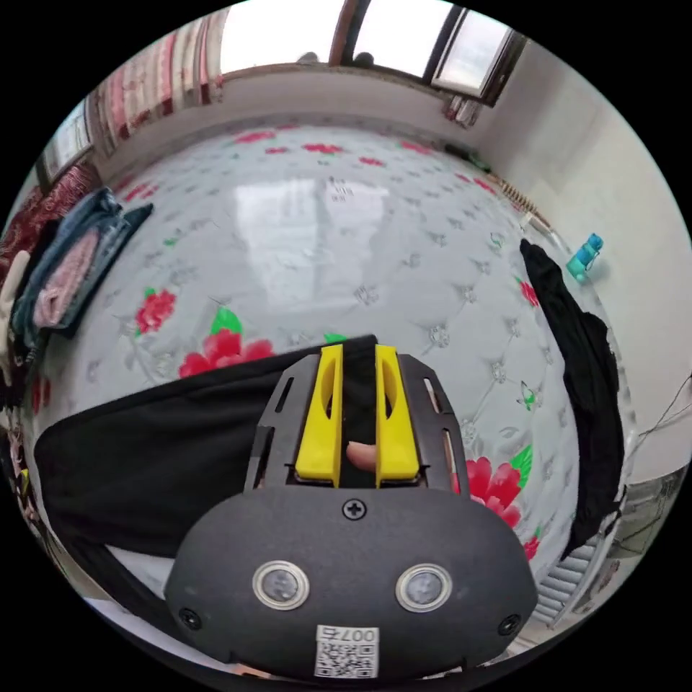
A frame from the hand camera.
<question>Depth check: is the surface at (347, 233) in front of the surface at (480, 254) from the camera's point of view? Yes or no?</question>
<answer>Yes.</answer>
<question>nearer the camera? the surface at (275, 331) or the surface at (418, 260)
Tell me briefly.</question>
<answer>Pretty sure it's the surface at (275, 331).</answer>
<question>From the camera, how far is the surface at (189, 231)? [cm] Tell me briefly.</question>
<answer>Roughly 28.3 cm.</answer>
